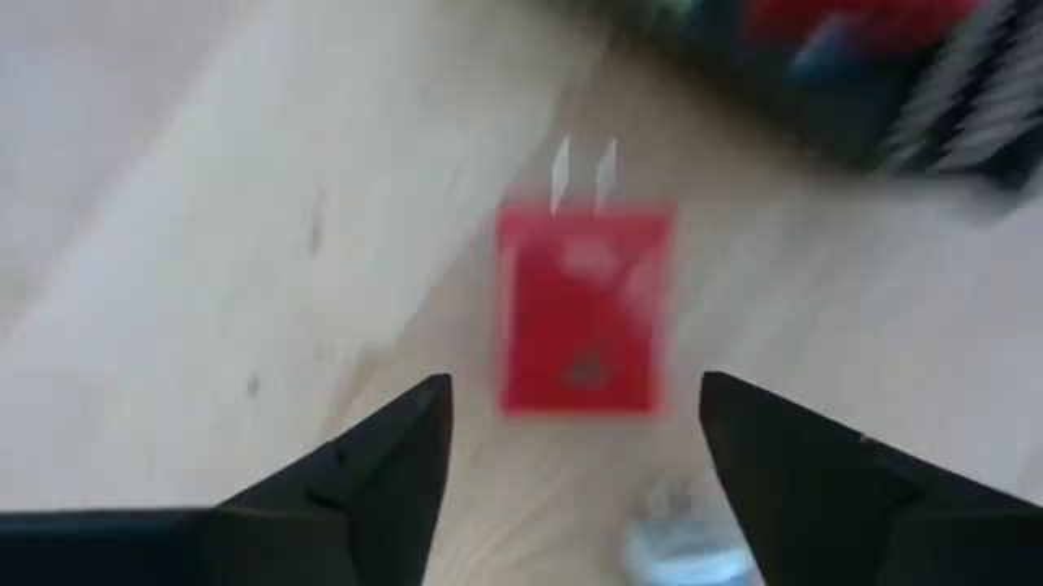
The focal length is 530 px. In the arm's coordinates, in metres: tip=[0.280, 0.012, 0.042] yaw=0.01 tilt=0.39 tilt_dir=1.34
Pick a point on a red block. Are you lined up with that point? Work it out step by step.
Red block: pixel (585, 306)
Going straight down, the gripper lands at: (551, 373)
Error right in the picture: about 0.009 m
Error up in the picture: about 0.018 m
Picture right, in the arm's axes = (cos(yaw), sin(yaw)) = (cos(0.01), sin(0.01)) = (1.000, 0.010)
Picture up, in the arm's axes = (-sin(yaw), cos(yaw)) = (-0.010, 1.000)
Move = error right * picture right + error up * picture up = 0.009 * (1.000, 0.010) + 0.018 * (-0.010, 1.000) = (0.009, 0.018) m
Target = tip + move = (0.280, 0.012) + (0.009, 0.018) = (0.289, 0.030) m
Distance to move = sqrt(0.009^2 + 0.018^2) = 0.02012 m
Lined up (within 0.02 m)? 0.02012 >= 0.02, so no
